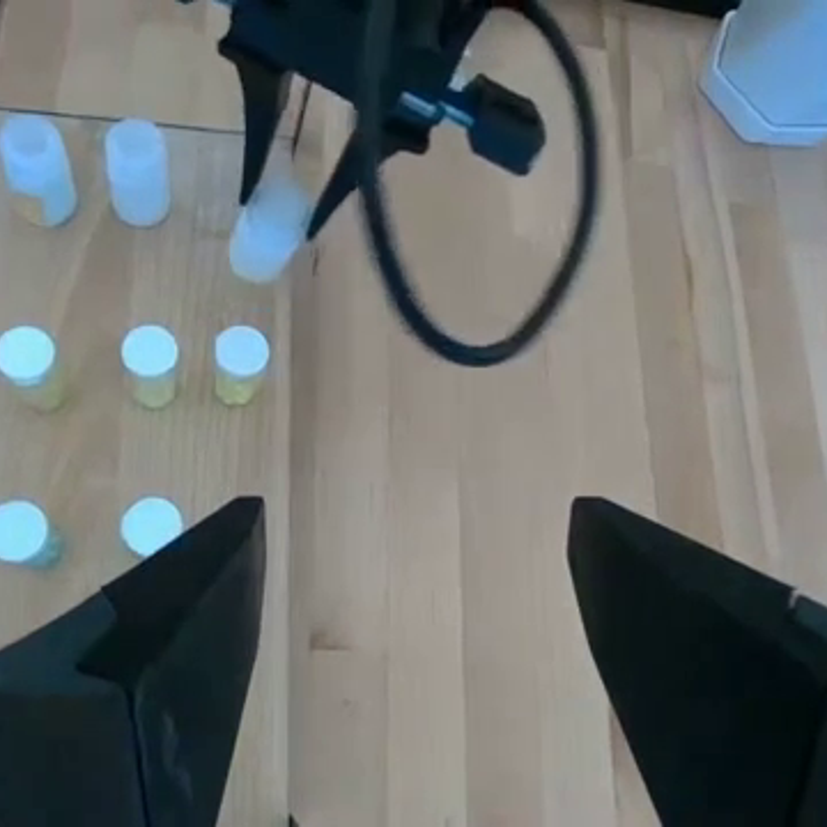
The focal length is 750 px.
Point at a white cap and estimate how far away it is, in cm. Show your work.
Position in the image: (152, 518)
Edges: (124, 541), (176, 506)
Size in pixels = √((176 - 124)² + (541 - 506)²) = 63 px
Actual size ≈ 2.7 cm
Distance from the camera = focal length · actual size / size in pixels = 750 · 2.7 / 63 = 32.1 cm
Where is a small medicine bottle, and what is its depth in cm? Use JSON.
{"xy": [26, 357], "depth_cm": 34.5}
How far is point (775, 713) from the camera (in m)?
0.062
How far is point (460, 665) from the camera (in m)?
0.449
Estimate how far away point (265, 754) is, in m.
0.371
